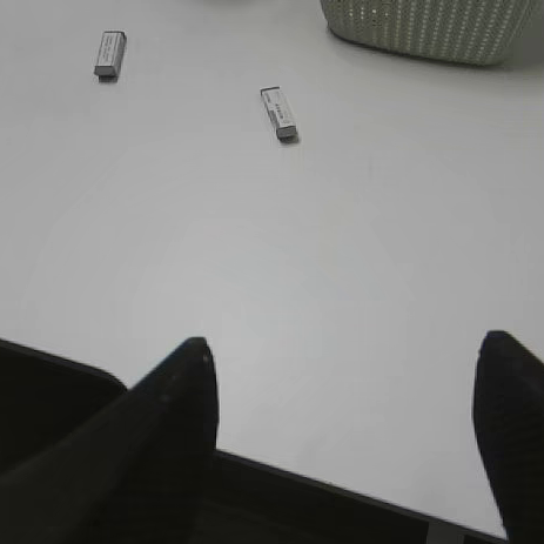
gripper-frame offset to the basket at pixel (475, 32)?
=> right 11.2 cm, then up 4.7 cm, then forward 41.6 cm
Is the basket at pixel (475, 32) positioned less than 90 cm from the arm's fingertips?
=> yes
